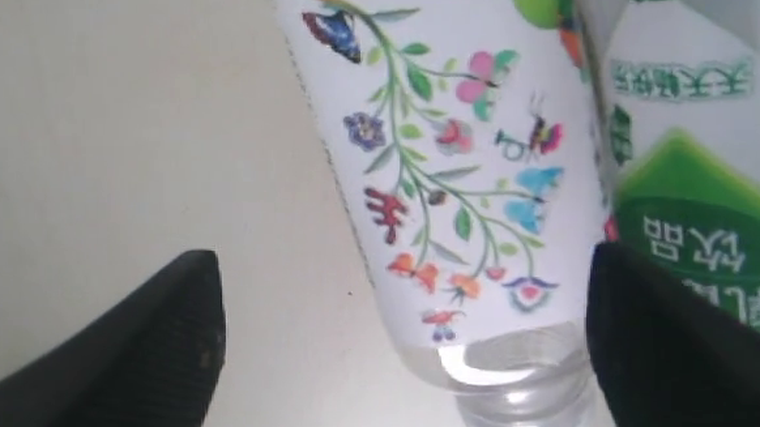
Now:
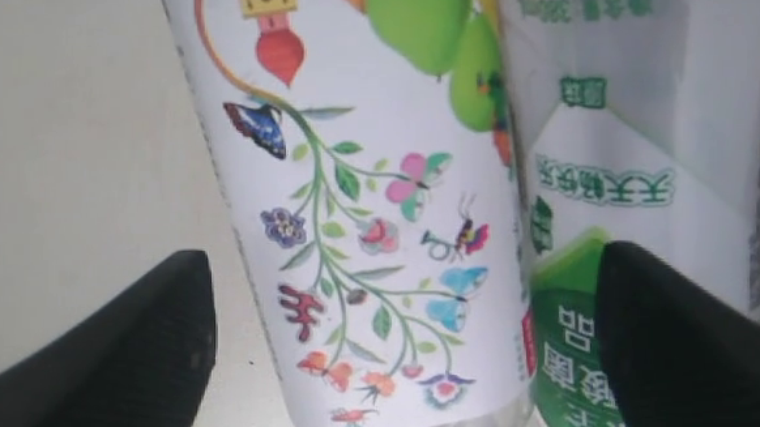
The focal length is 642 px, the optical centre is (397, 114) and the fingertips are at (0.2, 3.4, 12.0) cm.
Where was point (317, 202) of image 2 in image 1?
[393, 104]
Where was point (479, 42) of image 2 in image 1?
out of view
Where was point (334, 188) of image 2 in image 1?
[408, 90]
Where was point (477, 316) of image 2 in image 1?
[556, 218]
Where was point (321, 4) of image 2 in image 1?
out of view
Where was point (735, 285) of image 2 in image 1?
out of view
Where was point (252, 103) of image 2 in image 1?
[327, 11]
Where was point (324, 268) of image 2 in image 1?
[404, 170]
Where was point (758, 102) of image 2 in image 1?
out of view
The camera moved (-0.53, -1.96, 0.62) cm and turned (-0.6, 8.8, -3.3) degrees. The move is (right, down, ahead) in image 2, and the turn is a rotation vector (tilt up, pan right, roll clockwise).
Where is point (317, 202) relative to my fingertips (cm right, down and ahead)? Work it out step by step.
In image 1: (393, 104)
Lens distortion: small
Corrected for the turn = (393, 104) rotated by (0.6, -8.8, 3.3) degrees = (294, 94)
Parallax in y = 94 − 202 = -108 px
Pixels from centre = 94 − 114 = -20 px
Depth = (focal length × move down − pixels from centre × move ahead) / parallax = (642 × (-1.96) − (-20) × 0.62) / (-108) = (-1258.32 − (-12.4)) / (-108) = -1245.92 / (-108) = 11.5 cm
Right of the camera = (x − centre x) × depth / focal length = (317 − 397) × 11.5 / 642 = -1.4 cm
Down from the camera = (y − centre y) × depth / focal length = (202 − 114) × 11.5 / 642 = 1.6 cm
Offset = (right, down, depth) − fingertips = (-1.4, 1.6, 11.5) − (0.2, 3.4, 12.0) = (-1.6, -1.8, -0.5) cm
Would closing now pinch that exact spot? maybe
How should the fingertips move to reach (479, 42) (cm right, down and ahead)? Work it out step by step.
In image 1: out of view, so can't triangulate
Estimated depth ≈ 11.4 cm
Right of the camera = (x − centre x) × depth / focal length = (479 − 397) × 11.4 / 642 = 1.5 cm
Down from the camera = (y − centre y) × depth / focal length = (42 − 114) × 11.4 / 642 = -1.3 cm
Offset = (right, down, depth) − fingertips = (1.5, -1.3, 11.4) − (0.2, 3.4, 12.0) = (1.3, -4.7, -0.6) cm
Would closing now pinch that exact spot? no
